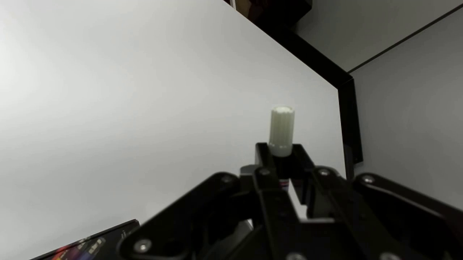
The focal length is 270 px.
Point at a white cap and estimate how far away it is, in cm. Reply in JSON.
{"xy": [282, 123], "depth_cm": 16.1}
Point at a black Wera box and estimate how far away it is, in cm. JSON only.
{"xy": [95, 247], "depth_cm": 28.4}
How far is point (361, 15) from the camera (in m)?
1.375
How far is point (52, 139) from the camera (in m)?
0.329
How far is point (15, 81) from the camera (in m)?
0.329
